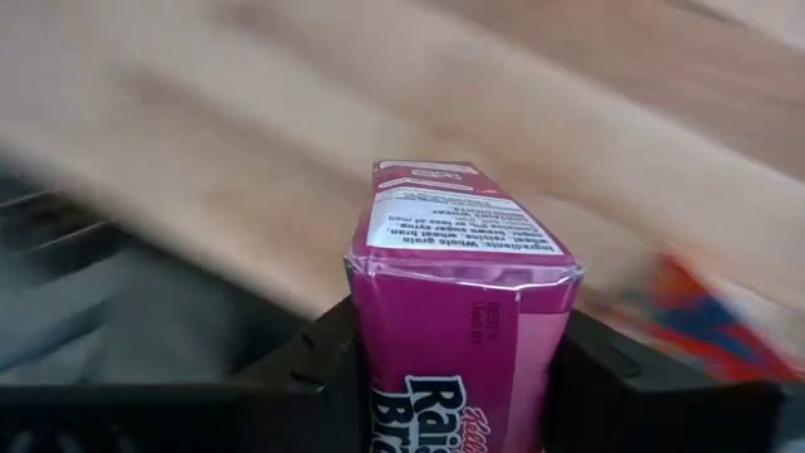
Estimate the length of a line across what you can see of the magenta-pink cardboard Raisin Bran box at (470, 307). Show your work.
Actual size ≈ 3.8 cm
Edges: (356, 307), (571, 307)
Size in the image = 571 − 356 = 215 px
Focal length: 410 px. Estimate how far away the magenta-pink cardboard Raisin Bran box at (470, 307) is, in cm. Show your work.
Distance from the camera = focal length × actual size / size in the image = 410 × 3.8 / 215 = 7.2 cm
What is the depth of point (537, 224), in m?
0.089
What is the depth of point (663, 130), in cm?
18.3
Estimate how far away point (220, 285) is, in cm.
27.1
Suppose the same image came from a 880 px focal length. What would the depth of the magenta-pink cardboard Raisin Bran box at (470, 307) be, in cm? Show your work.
Distance from the camera = focal length × actual size / size in the image = 880 × 3.8 / 215 = 15.6 cm
